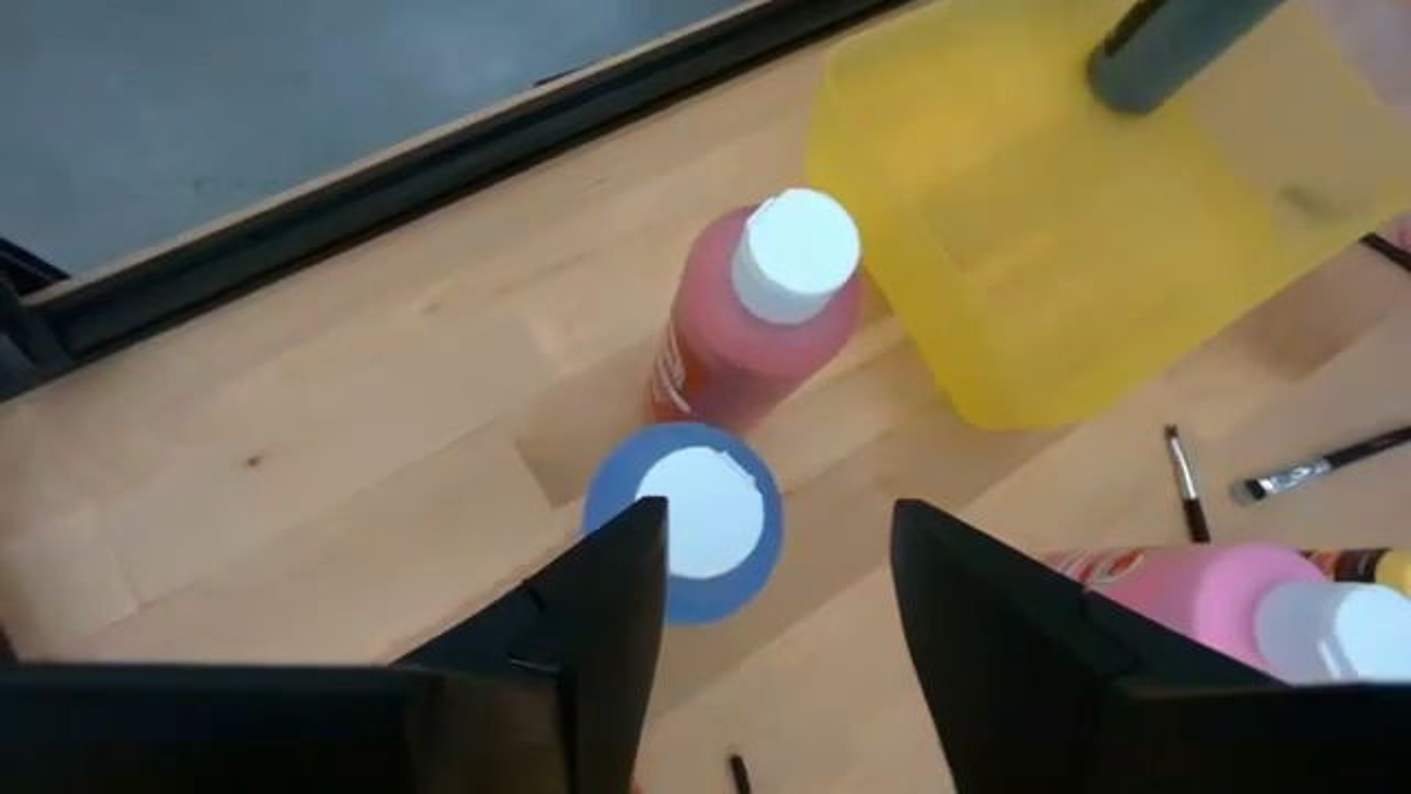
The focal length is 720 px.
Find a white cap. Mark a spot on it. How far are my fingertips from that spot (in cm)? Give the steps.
Where the fingertips would meet: pixel (778, 529), depth ~ 11.0 cm
White cap: pixel (801, 243), depth ~ 16.7 cm
Ahead = object depth - fingertip depth = 16.7 - 11.0 = 5.7 cm
Right of the fingertips ~ 1.1 cm
Down from the fingertips ~ -5.7 cm
Straight-line distance = sqrt(ahead**2 + right**2 + down**2) = sqrt(5.7**2 + 1.1**2 + (-5.7)**2) = 8.1 cm
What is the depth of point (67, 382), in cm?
28.1
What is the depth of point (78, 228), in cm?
111.1
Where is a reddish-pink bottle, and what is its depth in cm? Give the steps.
Position in the image: (766, 307)
Edge pixels: (680, 288), (846, 341)
Size in the image = sqrt((846 - 680)**2 + (341 - 288)**2) = 174 px
Physical size ~ 4.7 cm
Depth = focal length * physical size / size in the image = 720 * 4.7 / 174 = 19.4 cm
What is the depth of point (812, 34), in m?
0.370
